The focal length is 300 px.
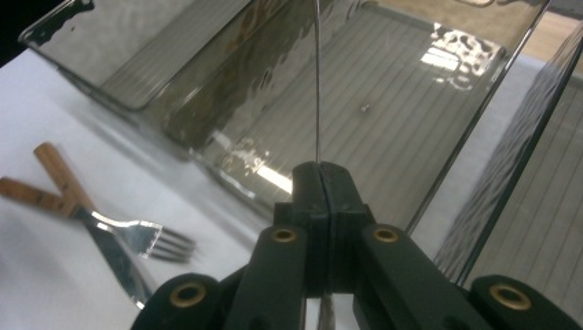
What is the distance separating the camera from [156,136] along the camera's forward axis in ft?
0.759

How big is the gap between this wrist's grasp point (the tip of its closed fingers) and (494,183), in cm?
12.1

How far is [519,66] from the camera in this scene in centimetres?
26.4

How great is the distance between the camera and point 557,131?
232 mm

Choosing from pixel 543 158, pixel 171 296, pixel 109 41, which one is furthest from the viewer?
pixel 109 41

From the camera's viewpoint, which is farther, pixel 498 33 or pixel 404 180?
pixel 498 33

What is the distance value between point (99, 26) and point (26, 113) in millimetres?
121

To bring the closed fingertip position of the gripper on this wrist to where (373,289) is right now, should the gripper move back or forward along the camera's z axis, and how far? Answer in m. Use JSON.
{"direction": "back", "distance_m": 0.047}

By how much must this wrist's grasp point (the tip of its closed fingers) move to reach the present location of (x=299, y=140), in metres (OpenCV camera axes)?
(-0.002, -0.027, 0.141)

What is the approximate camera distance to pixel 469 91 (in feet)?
0.845

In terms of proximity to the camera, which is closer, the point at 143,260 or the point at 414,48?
the point at 143,260

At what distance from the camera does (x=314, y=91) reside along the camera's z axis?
0.904ft

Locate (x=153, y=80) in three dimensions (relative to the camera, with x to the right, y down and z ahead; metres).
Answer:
(-0.142, -0.087, 0.306)

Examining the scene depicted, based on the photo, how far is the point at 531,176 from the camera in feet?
0.713

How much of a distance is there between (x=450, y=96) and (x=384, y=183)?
0.338ft

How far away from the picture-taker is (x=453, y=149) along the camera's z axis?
0.773 ft

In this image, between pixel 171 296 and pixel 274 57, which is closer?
pixel 171 296

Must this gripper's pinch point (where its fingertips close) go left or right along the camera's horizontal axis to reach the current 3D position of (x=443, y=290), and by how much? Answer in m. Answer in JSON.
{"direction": "right", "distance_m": 0.018}

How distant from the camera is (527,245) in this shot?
197 millimetres

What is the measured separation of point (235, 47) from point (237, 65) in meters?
0.012

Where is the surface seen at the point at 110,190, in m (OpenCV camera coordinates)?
(-0.154, 0.022, 0.254)

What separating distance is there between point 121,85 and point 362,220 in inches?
12.45

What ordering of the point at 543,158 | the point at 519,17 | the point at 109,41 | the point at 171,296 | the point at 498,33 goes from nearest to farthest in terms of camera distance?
the point at 171,296, the point at 543,158, the point at 519,17, the point at 498,33, the point at 109,41

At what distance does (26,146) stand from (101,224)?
131 millimetres

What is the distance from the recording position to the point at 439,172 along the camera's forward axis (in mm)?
228

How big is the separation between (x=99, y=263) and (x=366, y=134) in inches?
9.19

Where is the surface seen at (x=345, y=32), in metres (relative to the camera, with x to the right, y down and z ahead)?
(0.056, -0.136, 0.305)
